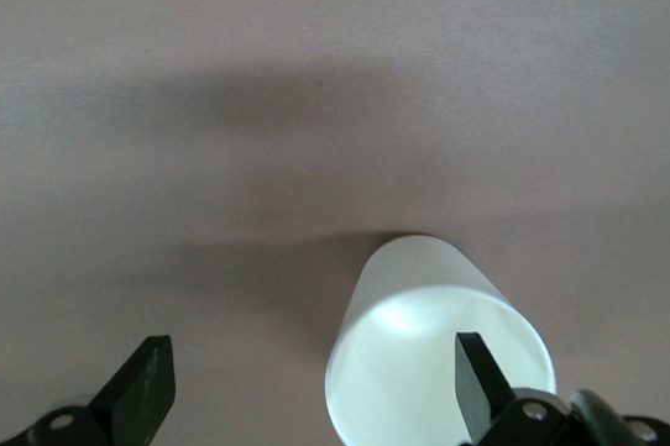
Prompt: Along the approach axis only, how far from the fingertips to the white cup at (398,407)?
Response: approx. 0.9 inches

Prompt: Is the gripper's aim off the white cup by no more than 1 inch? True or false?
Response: false

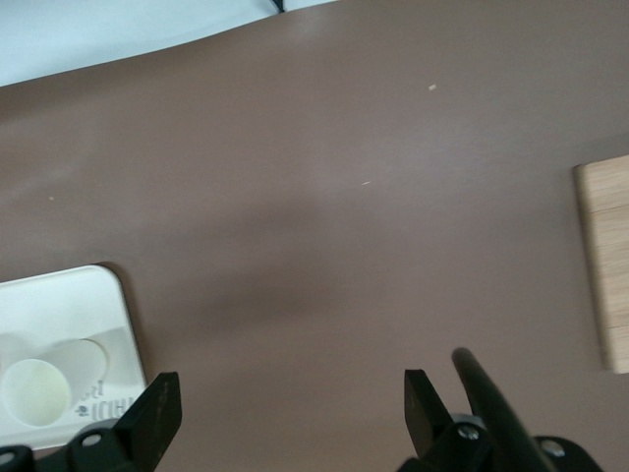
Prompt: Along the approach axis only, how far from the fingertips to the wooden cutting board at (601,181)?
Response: approx. 9.8 inches

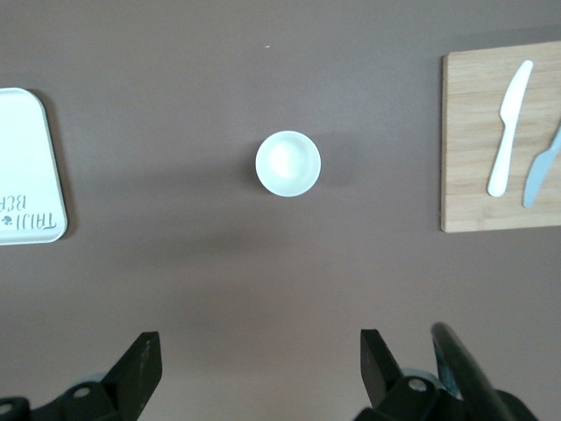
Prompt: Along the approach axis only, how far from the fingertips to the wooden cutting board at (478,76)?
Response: approx. 11.4 inches

